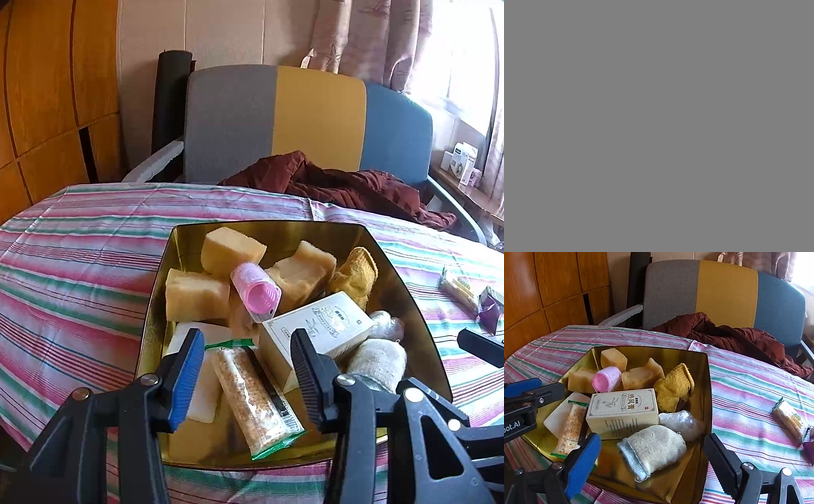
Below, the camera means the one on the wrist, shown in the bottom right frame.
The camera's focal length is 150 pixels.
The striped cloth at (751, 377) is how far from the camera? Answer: About 33.3 centimeters.
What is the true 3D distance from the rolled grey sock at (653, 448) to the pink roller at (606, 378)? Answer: About 13.6 centimeters.
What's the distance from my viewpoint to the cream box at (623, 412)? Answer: About 18.7 centimeters.
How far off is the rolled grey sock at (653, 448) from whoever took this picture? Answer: About 15.6 centimeters.
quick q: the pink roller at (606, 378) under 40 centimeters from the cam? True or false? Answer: True.
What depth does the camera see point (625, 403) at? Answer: About 20.0 centimeters.
